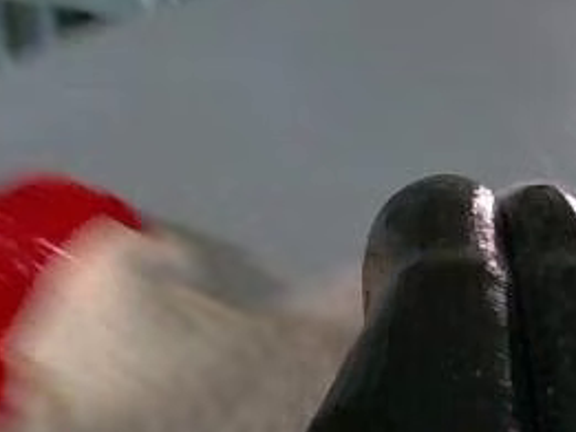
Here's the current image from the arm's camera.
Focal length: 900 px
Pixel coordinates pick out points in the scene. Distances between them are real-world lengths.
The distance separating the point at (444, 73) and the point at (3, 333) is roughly twenty-eight centimetres.
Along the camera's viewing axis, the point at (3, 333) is twenty-five centimetres out.
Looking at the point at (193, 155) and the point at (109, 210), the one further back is the point at (193, 155).
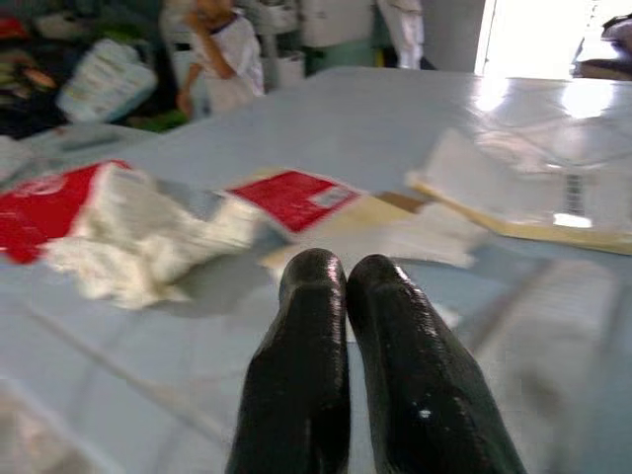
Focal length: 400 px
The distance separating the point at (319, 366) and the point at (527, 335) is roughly eighteen centimetres.
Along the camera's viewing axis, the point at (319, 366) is six centimetres out.
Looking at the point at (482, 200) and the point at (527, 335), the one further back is the point at (482, 200).
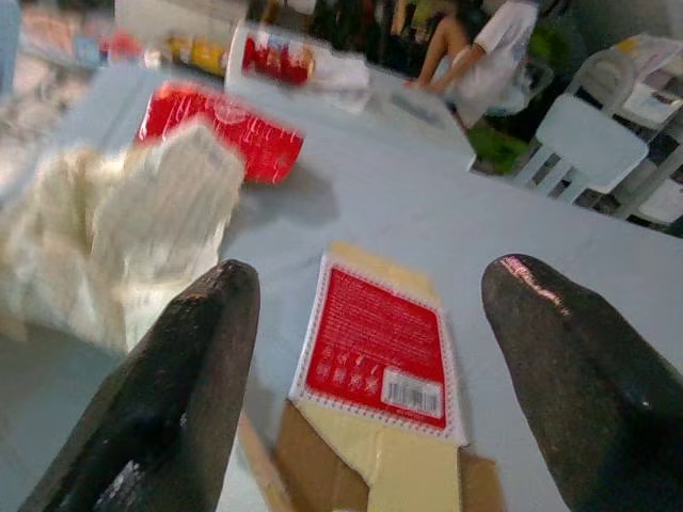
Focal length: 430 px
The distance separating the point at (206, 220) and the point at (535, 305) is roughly twenty centimetres.
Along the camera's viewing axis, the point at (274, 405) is nineteen centimetres out.
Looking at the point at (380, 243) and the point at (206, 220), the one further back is the point at (380, 243).
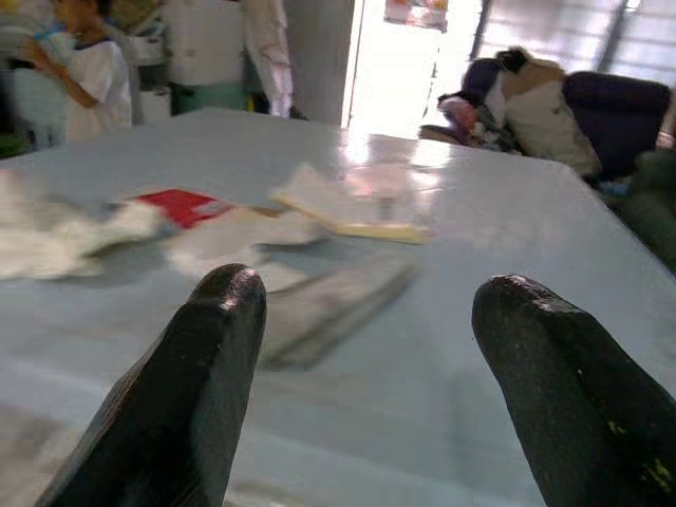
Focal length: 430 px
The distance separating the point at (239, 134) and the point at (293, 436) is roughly sixty-nine centimetres.
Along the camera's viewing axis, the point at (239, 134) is eighty-one centimetres out.
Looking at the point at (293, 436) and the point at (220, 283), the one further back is the point at (293, 436).
